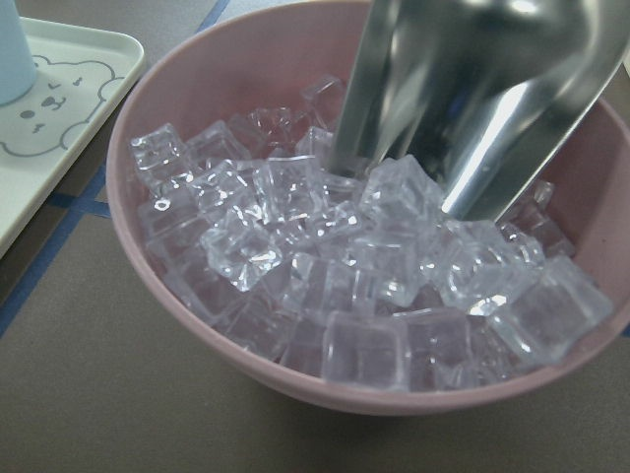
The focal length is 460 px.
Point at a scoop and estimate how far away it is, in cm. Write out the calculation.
Position in the image: (477, 88)
Endpoints: (357, 58), (580, 119)
Size in pixels = √((580 - 357)² + (119 - 58)²) = 231 px
Real size ≈ 9.6 cm
Distance = focal length · real size / size in pixels = 460 · 9.6 / 231 = 19.1 cm
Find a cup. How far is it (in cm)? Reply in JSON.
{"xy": [18, 74], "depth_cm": 30.7}
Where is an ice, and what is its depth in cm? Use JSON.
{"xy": [377, 342], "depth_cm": 15.3}
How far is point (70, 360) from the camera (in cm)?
21.3
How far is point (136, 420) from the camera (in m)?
0.20
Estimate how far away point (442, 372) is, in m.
0.15
